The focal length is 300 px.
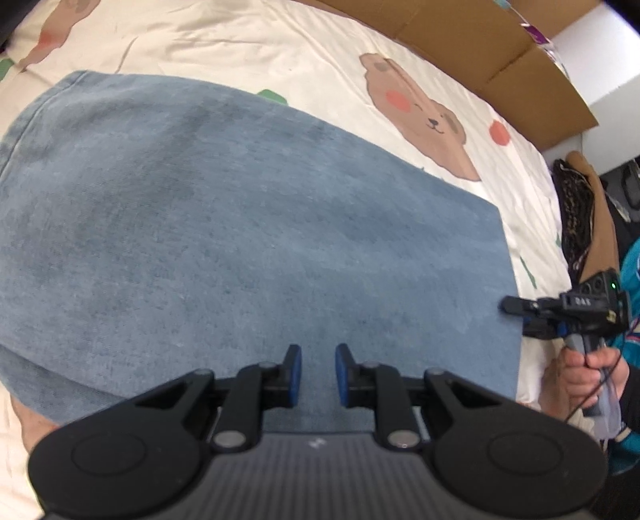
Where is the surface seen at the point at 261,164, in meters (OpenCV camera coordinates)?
(-0.040, -0.082, 0.195)

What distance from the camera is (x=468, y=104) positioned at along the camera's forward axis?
421mm

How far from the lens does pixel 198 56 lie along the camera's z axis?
22.3cm

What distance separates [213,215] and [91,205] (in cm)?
8.0

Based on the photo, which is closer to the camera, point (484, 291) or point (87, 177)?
point (87, 177)

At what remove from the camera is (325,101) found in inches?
10.71

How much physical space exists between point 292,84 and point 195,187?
0.183m

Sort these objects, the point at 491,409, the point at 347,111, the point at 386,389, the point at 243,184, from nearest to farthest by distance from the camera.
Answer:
the point at 491,409 < the point at 386,389 < the point at 243,184 < the point at 347,111

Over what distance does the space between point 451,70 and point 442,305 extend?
1.845 feet

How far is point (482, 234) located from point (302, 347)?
0.246 metres

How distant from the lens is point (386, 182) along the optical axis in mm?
246

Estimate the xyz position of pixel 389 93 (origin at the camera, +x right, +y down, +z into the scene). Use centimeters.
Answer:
(9.5, -24.6, 32.1)

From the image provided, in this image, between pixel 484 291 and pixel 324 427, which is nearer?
pixel 324 427

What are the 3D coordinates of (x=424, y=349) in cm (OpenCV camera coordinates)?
(8.8, 5.8, 22.3)

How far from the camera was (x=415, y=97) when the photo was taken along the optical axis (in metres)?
0.340

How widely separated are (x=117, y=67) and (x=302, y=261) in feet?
0.899

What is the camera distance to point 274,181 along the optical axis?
0.198m

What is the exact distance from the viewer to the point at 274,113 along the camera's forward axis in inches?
8.08

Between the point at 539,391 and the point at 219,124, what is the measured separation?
48.6 centimetres

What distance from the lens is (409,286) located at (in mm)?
233

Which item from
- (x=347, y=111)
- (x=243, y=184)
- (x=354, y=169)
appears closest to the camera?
(x=243, y=184)

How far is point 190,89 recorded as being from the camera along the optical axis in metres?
0.172
